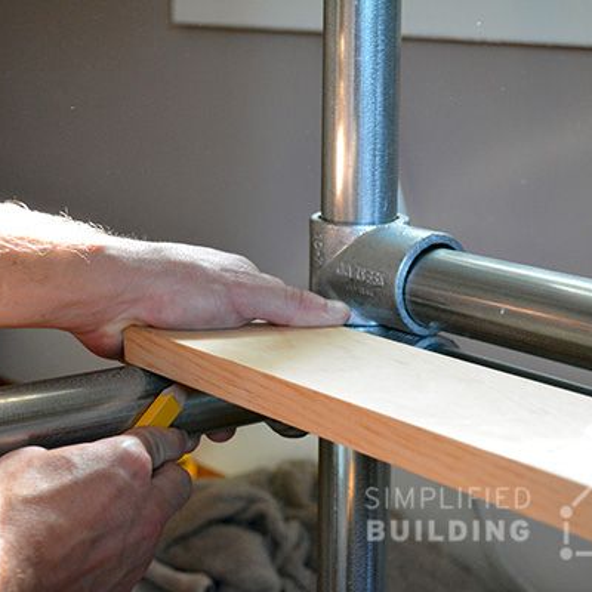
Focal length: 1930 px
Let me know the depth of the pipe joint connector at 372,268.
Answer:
Approximately 40.4in.
